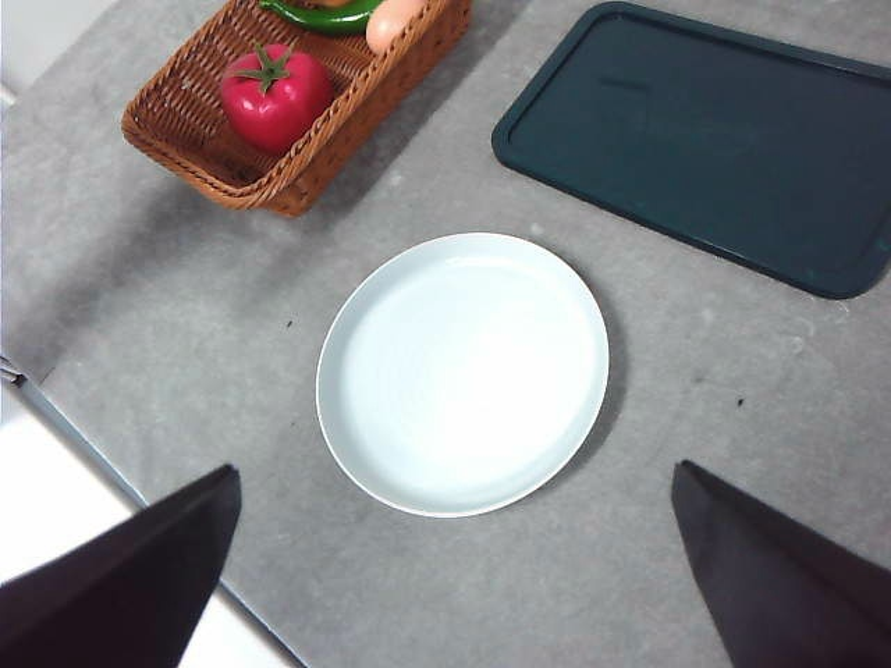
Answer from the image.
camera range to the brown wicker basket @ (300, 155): 43.6 centimeters
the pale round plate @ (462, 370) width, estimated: 18.6 centimeters
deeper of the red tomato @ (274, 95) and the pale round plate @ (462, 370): The red tomato
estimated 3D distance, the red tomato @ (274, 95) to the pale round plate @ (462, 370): 24.8 centimeters
